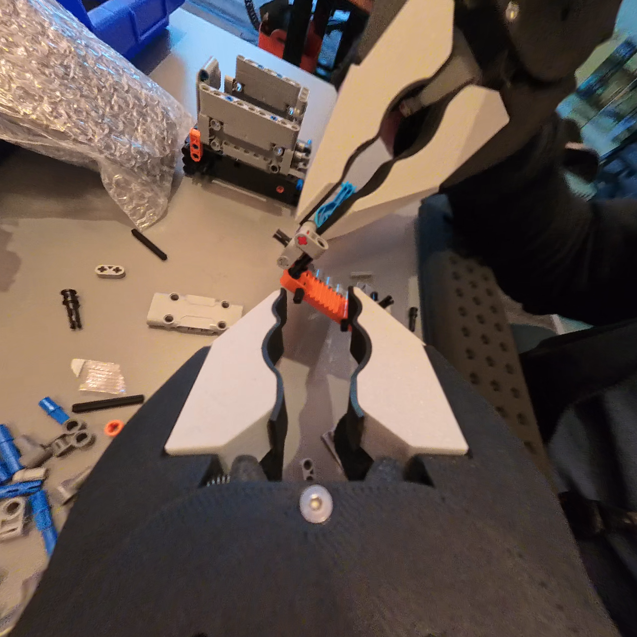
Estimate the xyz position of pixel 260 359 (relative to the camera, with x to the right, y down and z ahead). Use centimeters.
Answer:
(-1.9, 1.3, 8.7)

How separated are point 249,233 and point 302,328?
0.10 meters

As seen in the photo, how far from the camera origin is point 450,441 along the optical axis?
0.209 ft

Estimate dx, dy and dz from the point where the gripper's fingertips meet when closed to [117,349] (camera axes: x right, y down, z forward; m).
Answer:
(-0.120, 0.034, 0.007)

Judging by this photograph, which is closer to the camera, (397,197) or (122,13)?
(397,197)

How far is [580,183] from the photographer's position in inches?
92.80

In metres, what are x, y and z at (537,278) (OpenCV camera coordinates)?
(0.255, -0.046, 0.310)

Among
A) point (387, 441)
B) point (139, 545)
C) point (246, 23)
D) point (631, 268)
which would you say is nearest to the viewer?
point (139, 545)

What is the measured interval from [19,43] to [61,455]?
0.21 m

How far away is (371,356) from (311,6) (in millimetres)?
1653

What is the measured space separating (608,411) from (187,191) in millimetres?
407

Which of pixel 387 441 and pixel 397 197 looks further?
pixel 397 197

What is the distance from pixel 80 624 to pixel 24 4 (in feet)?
0.89

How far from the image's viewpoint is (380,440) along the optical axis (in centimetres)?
6.7

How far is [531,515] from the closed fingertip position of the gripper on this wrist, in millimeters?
121

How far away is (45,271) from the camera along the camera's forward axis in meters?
0.17

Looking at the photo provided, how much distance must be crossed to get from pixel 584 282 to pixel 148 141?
440 millimetres

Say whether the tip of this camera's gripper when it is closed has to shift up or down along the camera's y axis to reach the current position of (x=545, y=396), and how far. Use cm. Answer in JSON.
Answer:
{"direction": "down", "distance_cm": 8.9}

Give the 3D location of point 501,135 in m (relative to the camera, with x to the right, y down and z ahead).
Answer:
(0.084, -0.084, 0.123)

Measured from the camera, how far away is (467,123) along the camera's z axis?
119mm

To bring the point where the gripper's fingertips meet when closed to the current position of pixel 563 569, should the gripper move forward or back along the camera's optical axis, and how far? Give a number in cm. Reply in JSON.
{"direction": "back", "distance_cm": 10.7}

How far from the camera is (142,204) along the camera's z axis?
0.640ft

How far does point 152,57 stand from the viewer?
29.9 centimetres

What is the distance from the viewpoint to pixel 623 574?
190 mm

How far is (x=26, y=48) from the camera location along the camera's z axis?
0.471 ft

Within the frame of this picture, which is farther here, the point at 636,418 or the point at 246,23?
the point at 246,23

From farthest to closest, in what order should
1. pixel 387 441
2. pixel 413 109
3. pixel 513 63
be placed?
pixel 413 109, pixel 513 63, pixel 387 441
